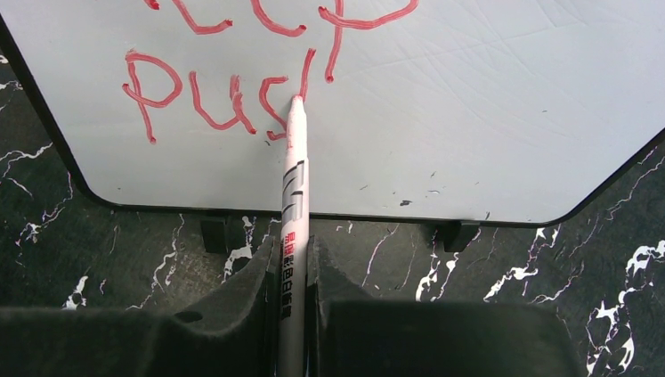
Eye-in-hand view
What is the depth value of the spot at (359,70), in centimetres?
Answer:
I'd say 15.9 centimetres.
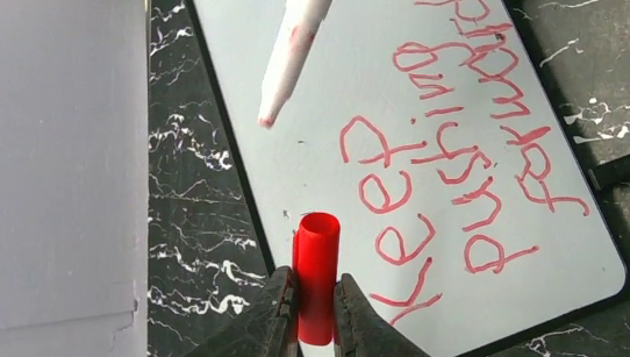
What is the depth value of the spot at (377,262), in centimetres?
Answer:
I'd say 26.4 centimetres.
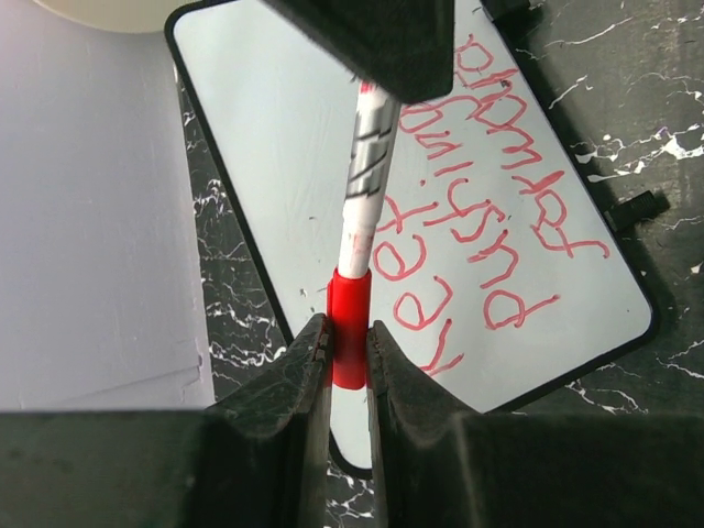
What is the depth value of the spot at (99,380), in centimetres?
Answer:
I'd say 63.7 centimetres.
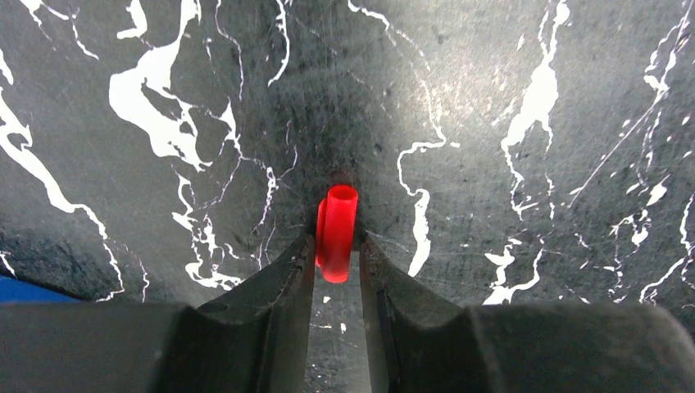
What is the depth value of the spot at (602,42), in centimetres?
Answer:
I'd say 10.5 centimetres.
